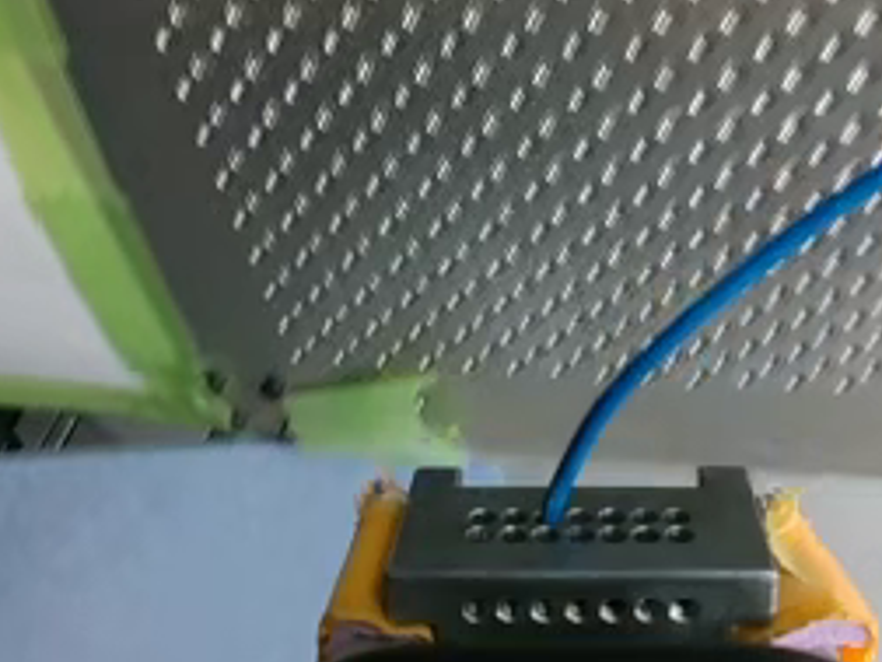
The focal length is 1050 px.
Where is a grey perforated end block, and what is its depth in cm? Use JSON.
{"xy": [579, 548], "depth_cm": 11.2}
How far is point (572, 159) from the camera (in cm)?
37.0
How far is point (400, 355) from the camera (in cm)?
46.8
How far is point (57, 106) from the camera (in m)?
0.389
